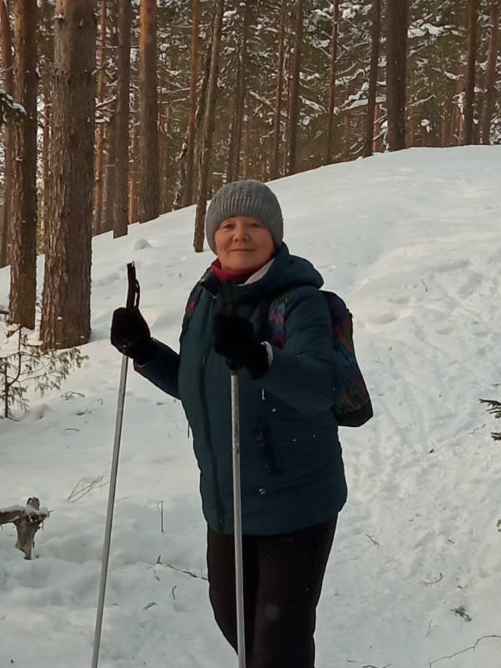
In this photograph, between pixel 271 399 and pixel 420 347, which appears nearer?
pixel 271 399

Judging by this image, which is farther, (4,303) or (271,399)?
(4,303)

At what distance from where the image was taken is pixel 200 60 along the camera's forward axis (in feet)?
85.1

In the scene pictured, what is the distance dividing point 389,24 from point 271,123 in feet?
46.9

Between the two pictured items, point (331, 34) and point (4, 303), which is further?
point (331, 34)

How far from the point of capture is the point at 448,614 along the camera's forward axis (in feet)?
16.7

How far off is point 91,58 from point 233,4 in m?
15.9

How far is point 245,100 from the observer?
104 ft

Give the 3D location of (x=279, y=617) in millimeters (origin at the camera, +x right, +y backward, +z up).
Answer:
(102, -2976, -1023)

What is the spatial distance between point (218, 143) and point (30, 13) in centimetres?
2158

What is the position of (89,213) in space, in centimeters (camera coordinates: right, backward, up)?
(-198, -1092, 147)

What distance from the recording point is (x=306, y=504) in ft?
9.80

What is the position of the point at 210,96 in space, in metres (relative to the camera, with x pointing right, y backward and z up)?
(-0.67, -15.68, 4.19)

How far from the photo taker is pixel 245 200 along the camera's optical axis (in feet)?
10.3

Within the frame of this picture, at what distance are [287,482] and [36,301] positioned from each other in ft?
36.5

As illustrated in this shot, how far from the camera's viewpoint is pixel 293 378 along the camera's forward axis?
2.73 m

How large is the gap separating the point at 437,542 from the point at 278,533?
3.56m

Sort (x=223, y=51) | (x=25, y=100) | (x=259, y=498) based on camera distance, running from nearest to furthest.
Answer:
(x=259, y=498) < (x=25, y=100) < (x=223, y=51)

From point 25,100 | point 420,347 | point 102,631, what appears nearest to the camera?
point 102,631

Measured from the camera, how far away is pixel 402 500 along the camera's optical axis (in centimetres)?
694

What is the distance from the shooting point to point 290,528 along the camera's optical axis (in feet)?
9.75

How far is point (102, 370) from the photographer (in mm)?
10244

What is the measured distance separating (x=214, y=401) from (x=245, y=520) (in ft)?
1.47
